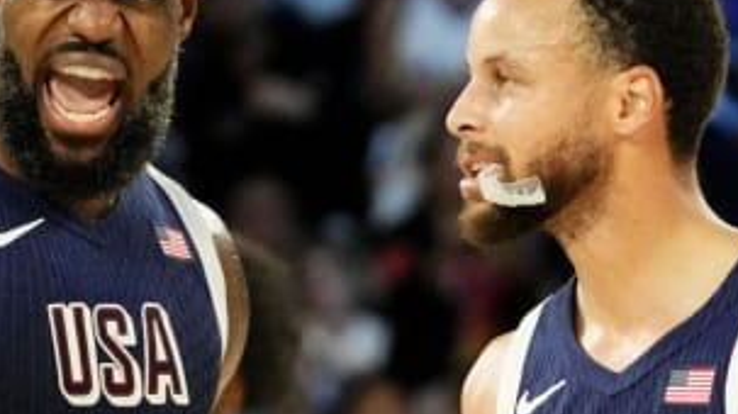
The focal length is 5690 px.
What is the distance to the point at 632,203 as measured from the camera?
9.11 meters

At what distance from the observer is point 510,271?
70.8ft

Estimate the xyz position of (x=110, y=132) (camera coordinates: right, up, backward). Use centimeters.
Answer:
(-39, 11, -861)

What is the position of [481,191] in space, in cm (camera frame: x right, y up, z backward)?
(18, 3, -912)

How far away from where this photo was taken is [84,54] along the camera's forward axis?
27.8 ft

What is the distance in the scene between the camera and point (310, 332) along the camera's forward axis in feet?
69.1

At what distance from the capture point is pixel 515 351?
373 inches

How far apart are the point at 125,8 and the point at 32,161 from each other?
0.27 metres

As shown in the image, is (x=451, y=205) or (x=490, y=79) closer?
(x=490, y=79)

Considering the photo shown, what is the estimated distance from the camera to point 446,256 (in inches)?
854

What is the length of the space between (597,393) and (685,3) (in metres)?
0.71

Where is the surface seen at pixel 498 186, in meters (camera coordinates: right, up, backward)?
(0.21, 0.03, -9.09)

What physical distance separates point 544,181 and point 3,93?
991mm

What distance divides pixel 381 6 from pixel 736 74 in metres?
1.53

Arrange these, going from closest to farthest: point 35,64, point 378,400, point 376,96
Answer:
point 35,64 → point 378,400 → point 376,96

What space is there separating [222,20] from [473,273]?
2.27 meters

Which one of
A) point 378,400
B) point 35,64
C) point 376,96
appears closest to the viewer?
point 35,64

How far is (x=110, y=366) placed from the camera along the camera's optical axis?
8.45 m

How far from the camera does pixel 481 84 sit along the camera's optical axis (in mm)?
9213

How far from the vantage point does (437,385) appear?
811 inches

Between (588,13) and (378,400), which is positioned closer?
(588,13)

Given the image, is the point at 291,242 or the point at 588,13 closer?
the point at 588,13

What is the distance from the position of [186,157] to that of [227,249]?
13057mm
